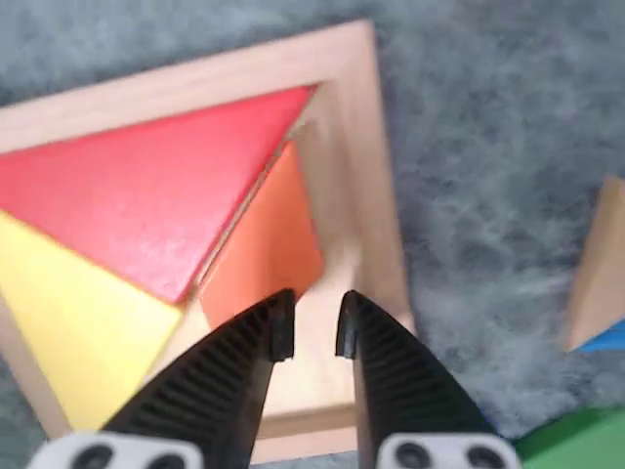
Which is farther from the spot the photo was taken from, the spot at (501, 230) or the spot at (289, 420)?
spot at (289, 420)
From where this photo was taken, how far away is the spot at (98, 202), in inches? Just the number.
4.8
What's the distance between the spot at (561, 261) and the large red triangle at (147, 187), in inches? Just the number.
4.5
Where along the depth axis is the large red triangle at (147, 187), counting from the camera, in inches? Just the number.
4.7
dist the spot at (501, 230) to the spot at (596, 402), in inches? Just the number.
2.7
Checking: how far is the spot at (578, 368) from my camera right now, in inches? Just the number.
5.3
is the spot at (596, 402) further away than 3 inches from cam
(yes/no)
Yes.
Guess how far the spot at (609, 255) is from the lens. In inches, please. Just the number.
4.5
